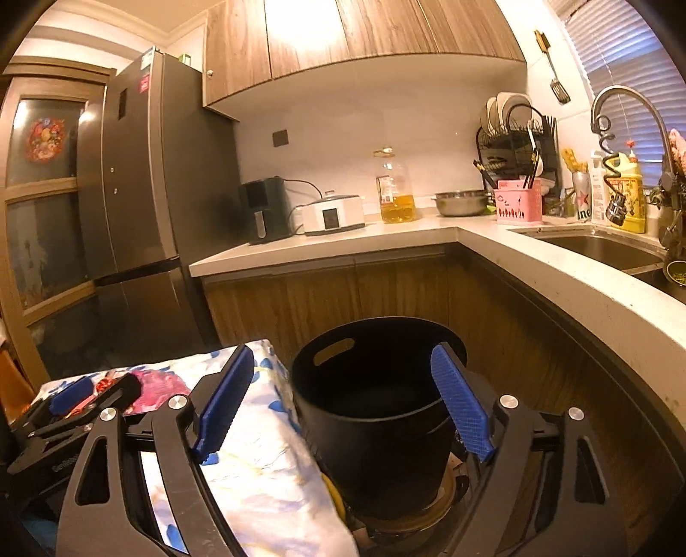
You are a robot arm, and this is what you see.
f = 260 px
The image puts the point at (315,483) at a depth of 247 mm.
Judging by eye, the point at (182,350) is 927 mm from the camera.
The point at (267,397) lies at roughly 387 mm from the camera.
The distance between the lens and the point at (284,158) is 1314 mm.
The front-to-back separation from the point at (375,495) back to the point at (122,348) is 761 mm.
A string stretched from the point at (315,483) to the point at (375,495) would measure 95 mm.
